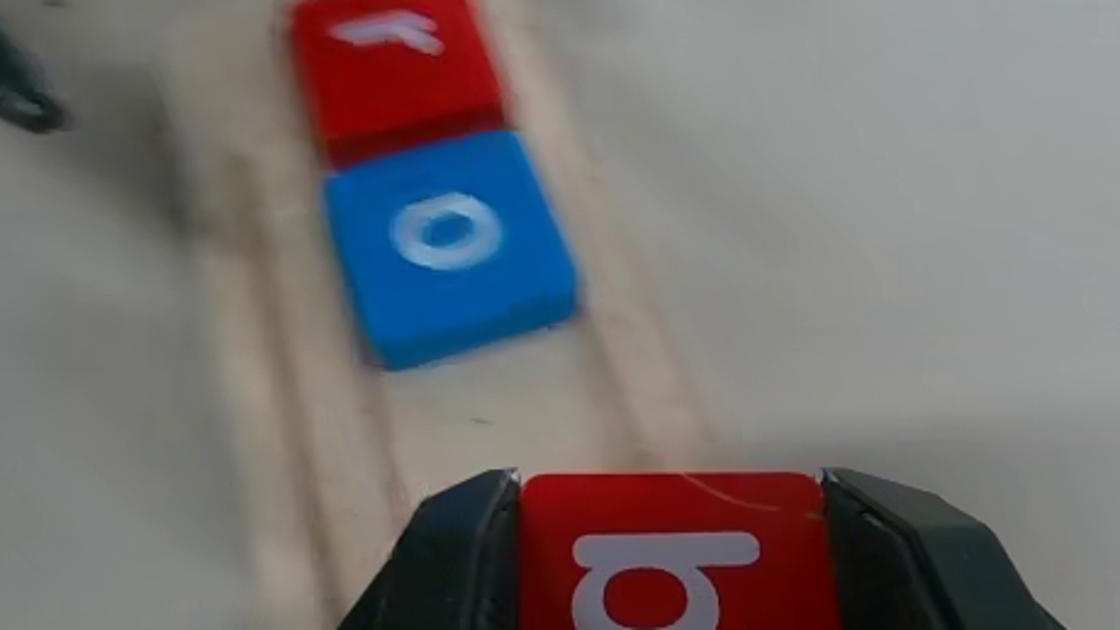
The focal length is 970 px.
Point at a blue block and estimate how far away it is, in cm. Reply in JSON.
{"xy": [454, 256], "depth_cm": 13.3}
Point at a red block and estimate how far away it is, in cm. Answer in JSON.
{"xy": [680, 621], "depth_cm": 8.9}
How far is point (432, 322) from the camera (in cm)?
12.9
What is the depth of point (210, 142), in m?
0.151
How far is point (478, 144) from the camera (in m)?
0.143
